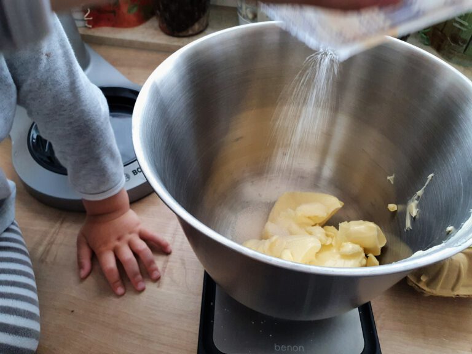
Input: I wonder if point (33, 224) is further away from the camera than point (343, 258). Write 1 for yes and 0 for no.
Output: 1
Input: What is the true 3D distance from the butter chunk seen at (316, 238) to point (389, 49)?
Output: 195mm.
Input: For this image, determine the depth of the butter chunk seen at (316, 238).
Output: 577mm.
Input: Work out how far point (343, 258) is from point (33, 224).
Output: 338mm.
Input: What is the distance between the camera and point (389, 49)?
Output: 591mm.
